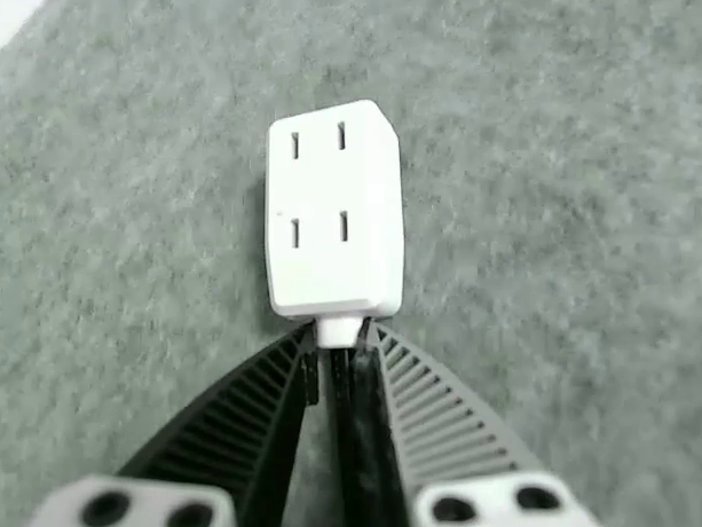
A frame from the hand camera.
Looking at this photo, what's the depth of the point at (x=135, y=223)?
14.6 cm
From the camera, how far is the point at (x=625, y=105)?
11.1 cm
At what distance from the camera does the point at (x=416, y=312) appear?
11.3 cm
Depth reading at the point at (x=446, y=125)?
12.3 cm
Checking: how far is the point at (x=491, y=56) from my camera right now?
12.4 cm
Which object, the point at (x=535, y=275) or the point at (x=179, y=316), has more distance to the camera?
The point at (x=179, y=316)
